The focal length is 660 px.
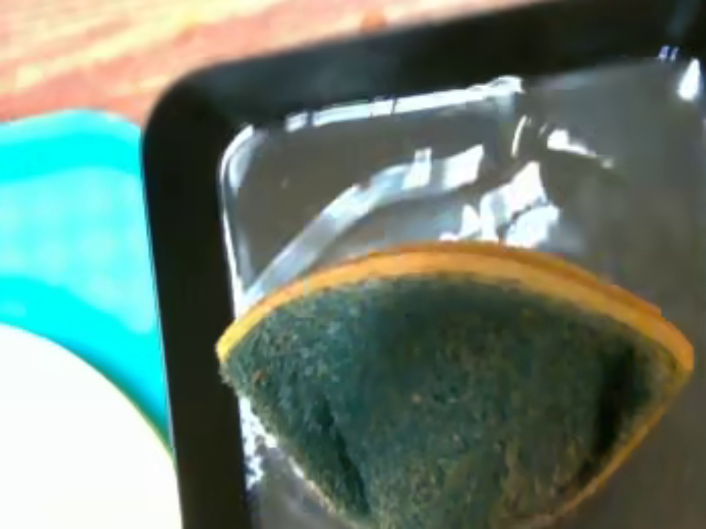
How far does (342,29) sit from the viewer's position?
24.3cm

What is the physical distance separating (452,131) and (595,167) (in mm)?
49

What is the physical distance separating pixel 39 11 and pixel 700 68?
9.66 inches

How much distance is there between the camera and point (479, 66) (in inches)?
8.45

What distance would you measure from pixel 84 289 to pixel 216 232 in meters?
0.057

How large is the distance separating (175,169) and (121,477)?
0.107 m

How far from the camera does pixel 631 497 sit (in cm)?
19.8

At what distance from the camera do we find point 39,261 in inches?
10.09

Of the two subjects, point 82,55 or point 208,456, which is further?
point 82,55

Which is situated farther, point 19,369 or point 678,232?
point 19,369

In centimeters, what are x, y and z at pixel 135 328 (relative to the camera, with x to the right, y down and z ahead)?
(-7.6, 2.3, 24.4)

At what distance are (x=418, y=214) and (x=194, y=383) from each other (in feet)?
0.295

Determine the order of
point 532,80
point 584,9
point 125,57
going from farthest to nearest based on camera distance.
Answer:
1. point 125,57
2. point 532,80
3. point 584,9

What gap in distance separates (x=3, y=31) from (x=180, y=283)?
0.143 metres

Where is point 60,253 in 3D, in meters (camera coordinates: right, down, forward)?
(-0.106, -0.004, 0.255)

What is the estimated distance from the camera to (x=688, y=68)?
206 millimetres

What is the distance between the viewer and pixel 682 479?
0.638 ft

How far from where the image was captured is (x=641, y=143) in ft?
0.686

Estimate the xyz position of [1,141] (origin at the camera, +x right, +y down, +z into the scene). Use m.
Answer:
(-0.124, -0.043, 0.251)

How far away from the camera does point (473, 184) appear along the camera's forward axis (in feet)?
0.724

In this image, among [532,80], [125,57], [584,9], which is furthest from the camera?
[125,57]

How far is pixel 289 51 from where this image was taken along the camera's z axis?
20.1 centimetres

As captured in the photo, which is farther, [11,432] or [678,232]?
[11,432]
